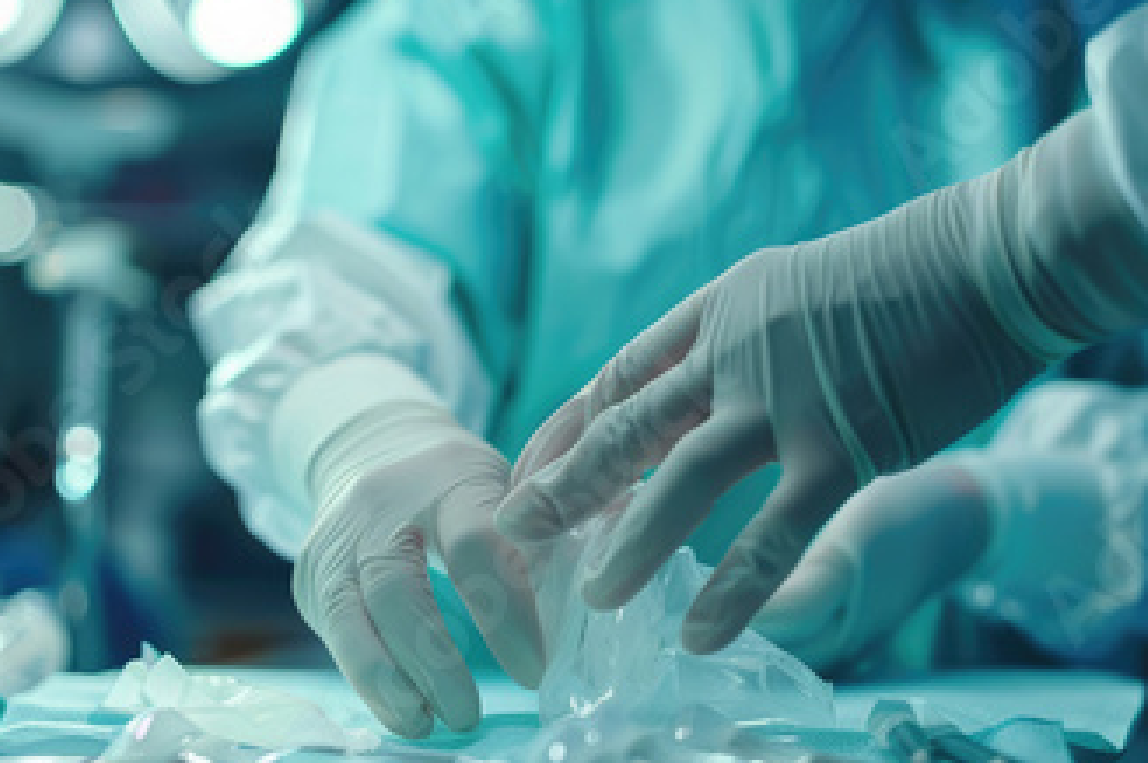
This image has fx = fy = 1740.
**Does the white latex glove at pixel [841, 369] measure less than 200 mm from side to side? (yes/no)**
Yes

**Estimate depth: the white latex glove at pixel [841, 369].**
610 mm or so.

